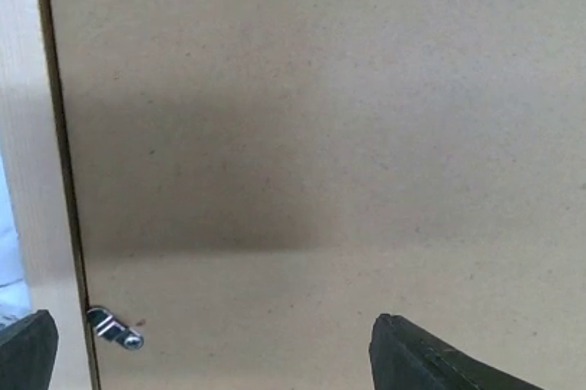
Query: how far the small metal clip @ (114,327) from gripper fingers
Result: 0.064 m
